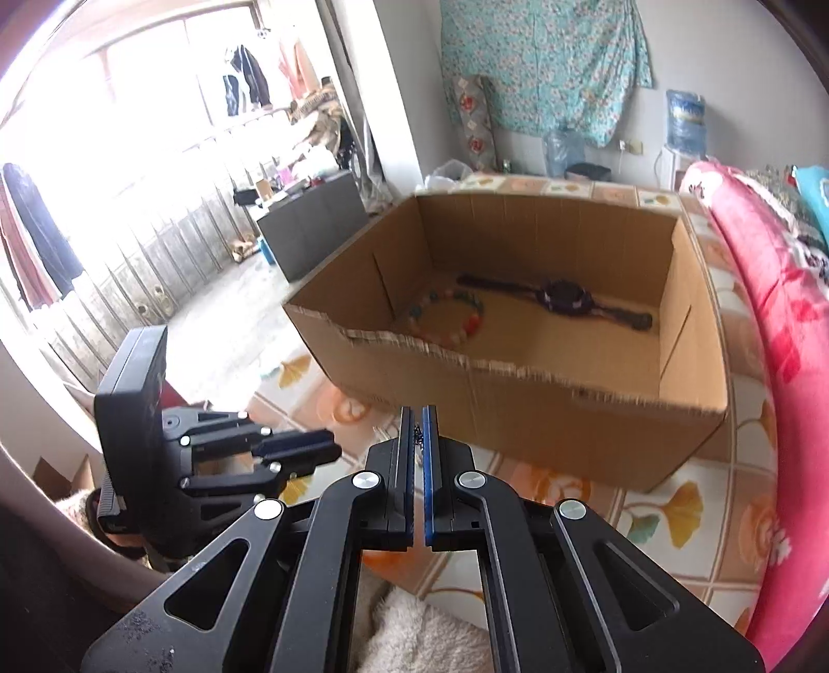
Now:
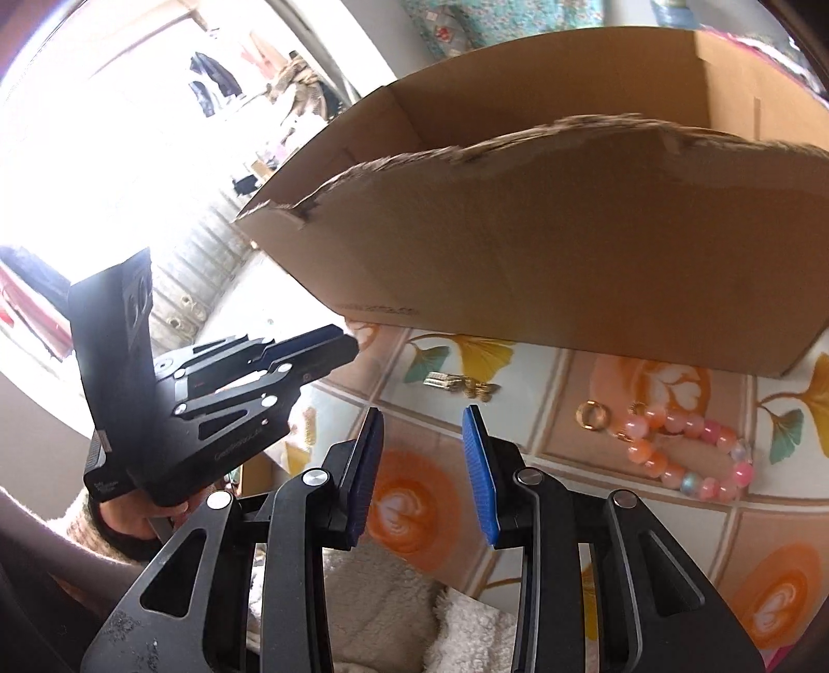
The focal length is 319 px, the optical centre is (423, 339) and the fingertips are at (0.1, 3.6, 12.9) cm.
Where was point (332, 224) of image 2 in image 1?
[373, 354]
